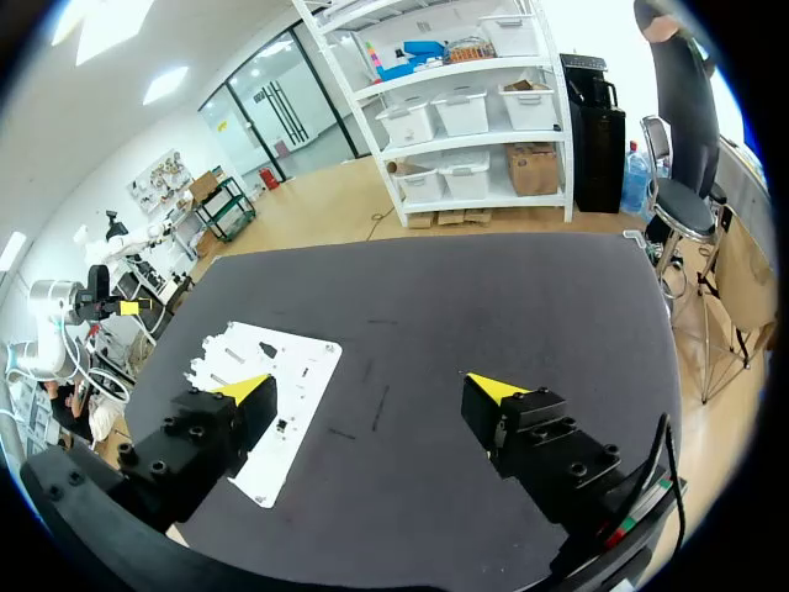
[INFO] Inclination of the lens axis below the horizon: 46 deg
